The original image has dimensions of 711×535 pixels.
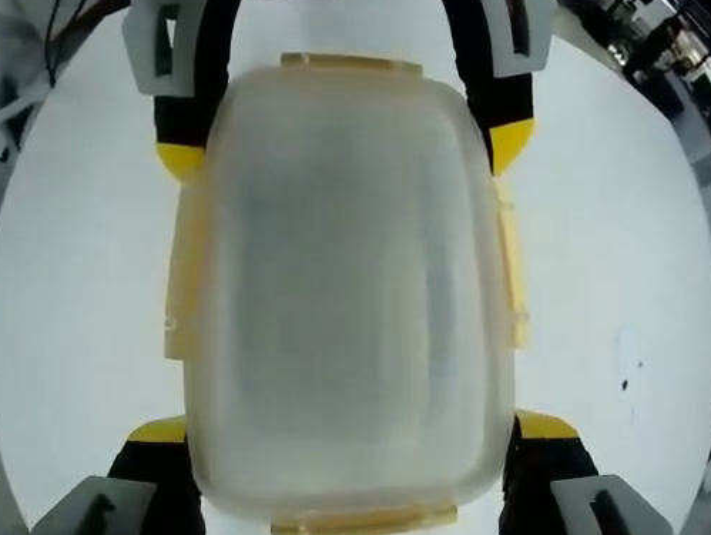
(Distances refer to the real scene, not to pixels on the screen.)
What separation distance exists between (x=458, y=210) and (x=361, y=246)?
44mm

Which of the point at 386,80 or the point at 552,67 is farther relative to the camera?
the point at 552,67

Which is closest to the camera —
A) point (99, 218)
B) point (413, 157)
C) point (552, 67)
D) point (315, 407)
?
point (315, 407)

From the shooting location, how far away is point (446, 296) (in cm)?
11.3

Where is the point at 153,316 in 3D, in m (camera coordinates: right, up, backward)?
(-0.114, -0.027, -0.142)

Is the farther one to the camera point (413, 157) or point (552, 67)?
point (552, 67)

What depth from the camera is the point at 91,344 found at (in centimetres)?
12.9

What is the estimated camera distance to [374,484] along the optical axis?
91 mm

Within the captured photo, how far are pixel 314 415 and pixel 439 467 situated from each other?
54mm

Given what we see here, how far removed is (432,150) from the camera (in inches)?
4.81

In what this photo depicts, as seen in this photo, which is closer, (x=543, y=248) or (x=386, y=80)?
(x=386, y=80)

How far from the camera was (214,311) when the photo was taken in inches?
3.87

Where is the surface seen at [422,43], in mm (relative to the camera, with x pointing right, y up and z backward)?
(65, 212, -224)

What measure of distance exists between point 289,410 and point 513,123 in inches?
5.29

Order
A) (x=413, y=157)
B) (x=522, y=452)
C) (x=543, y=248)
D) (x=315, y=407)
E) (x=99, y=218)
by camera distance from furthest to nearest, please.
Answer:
(x=543, y=248) > (x=99, y=218) > (x=413, y=157) > (x=315, y=407) > (x=522, y=452)

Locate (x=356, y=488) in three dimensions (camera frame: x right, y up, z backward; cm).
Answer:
(0.1, -8.1, -9.0)

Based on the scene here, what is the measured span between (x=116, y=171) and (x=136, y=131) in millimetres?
35

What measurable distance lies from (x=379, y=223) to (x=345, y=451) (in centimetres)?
8.6

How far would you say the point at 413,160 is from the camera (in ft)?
0.40

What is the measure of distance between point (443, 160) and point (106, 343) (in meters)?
0.21

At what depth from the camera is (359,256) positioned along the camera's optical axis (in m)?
0.11

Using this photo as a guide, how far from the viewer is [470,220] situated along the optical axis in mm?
120

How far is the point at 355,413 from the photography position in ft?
0.32
